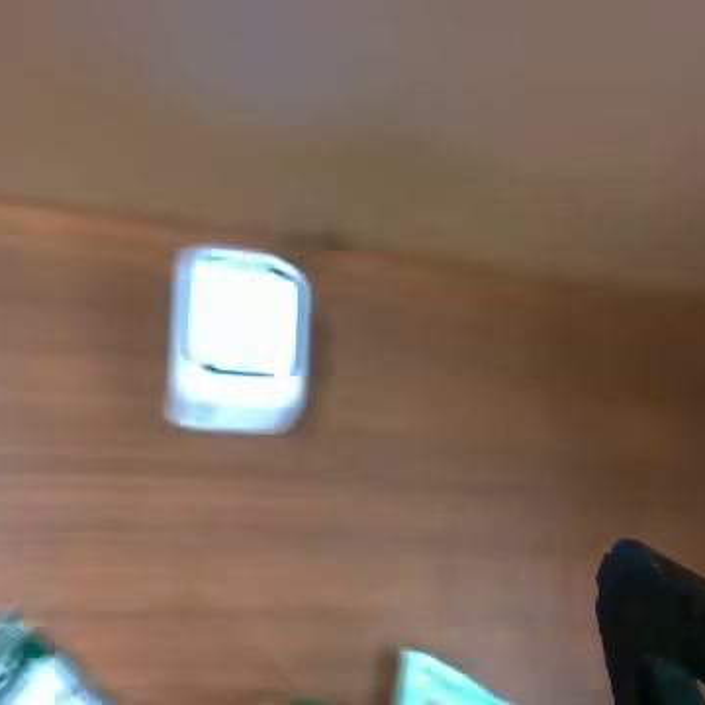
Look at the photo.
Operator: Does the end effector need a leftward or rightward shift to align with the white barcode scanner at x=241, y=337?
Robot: left
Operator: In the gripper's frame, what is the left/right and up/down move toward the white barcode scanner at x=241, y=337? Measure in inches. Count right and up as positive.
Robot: (-1.0, -4.8)
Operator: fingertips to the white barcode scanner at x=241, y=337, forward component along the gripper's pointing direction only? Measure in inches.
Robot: 13.9
